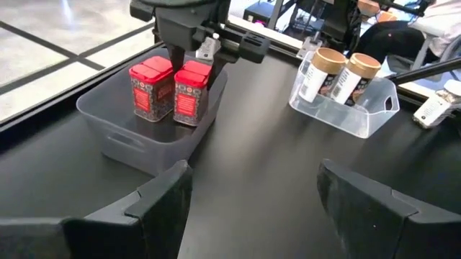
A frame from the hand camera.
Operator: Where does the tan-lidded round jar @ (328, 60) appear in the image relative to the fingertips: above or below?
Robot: above
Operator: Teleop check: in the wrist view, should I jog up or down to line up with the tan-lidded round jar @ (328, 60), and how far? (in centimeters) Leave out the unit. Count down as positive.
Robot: -3.4
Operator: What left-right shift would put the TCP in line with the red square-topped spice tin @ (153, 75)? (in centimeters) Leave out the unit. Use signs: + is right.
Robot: -12.6
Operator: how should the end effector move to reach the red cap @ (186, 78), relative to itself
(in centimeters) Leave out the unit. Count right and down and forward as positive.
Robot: [-7.7, -1.4, 23.8]
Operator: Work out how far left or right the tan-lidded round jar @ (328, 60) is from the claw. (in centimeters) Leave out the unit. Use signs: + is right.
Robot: 16.5
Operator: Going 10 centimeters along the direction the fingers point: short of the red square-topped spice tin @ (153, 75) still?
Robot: yes
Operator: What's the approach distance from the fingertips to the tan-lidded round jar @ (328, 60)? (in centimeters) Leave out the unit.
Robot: 35.0
